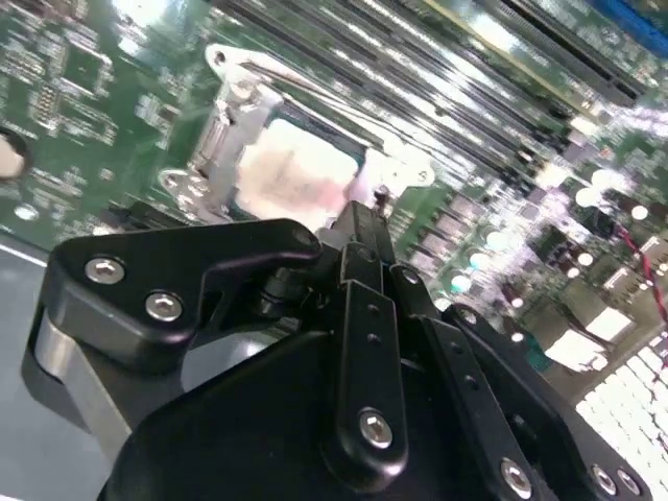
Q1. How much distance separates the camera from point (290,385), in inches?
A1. Somewhere near 2.9 inches.

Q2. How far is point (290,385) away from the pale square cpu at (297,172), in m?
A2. Around 0.116 meters, point to point.

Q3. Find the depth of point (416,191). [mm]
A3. 187 millimeters, roughly.

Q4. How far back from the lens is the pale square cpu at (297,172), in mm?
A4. Roughly 174 millimeters.

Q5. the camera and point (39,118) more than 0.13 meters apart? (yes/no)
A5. yes

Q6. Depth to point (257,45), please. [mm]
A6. That's 158 millimeters.

